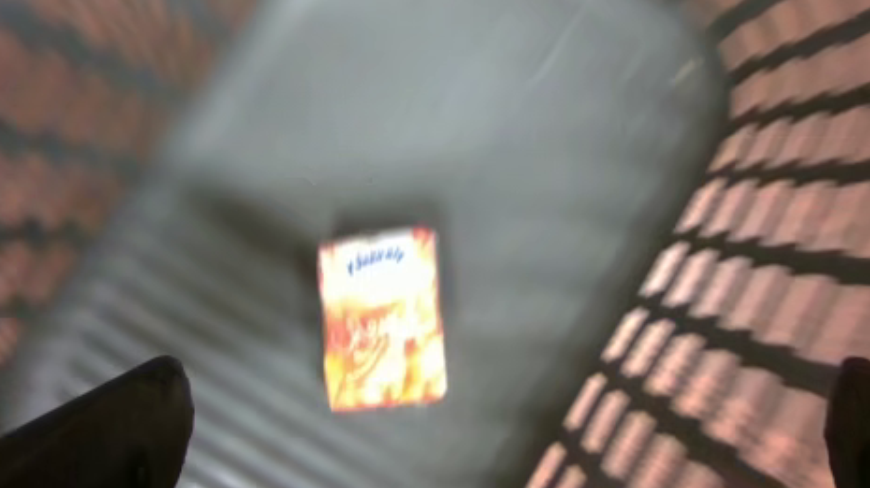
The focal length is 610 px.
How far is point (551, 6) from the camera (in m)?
0.33
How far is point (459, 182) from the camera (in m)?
0.31
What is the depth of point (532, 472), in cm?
28.8
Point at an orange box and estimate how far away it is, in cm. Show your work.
Location: (377, 268)
Endpoints: (374, 234), (388, 406)
Size in the image = sqrt((388 - 374)**2 + (406 - 234)**2) = 173 px
Actual size ~ 7.7 cm
Distance from the camera = focal length * actual size / size in the image = 610 * 7.7 / 173 = 27.2 cm
